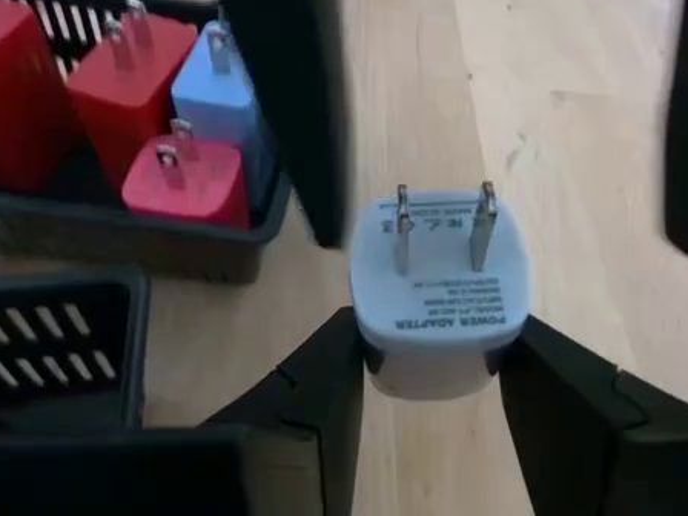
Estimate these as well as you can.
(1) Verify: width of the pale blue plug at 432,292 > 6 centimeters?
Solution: No
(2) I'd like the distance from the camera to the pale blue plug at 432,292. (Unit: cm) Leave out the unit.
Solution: 8.5
